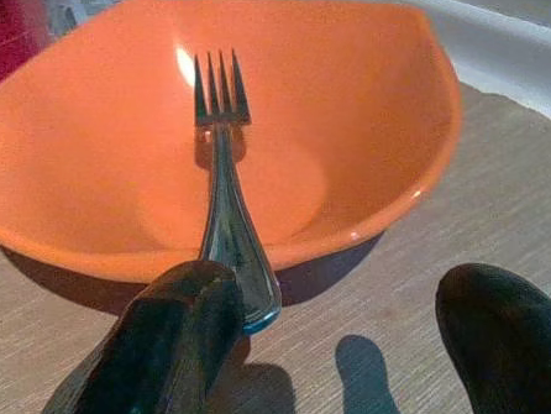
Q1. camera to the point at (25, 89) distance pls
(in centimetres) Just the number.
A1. 22.8

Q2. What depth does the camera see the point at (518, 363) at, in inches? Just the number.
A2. 2.7

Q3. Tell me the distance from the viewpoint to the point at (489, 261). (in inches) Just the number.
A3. 7.8

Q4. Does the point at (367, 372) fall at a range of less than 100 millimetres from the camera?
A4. no

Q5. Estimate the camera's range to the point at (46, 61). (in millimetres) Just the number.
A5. 243

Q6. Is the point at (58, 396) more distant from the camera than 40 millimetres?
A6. yes

